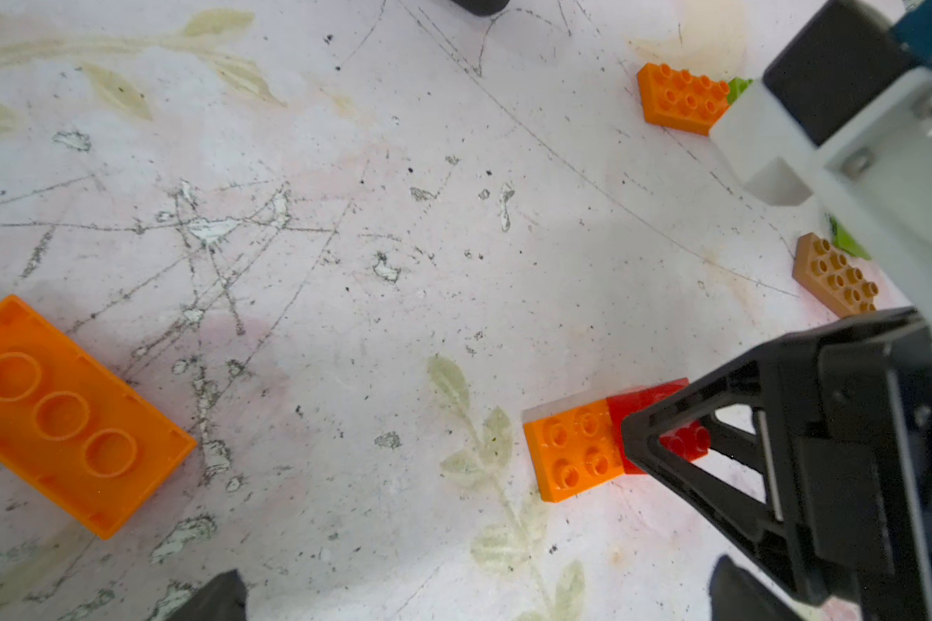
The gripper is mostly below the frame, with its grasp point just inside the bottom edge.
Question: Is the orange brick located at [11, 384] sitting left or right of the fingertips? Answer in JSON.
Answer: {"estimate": "left"}

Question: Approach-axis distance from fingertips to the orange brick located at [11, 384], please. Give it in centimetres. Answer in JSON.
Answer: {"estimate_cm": 4.9}

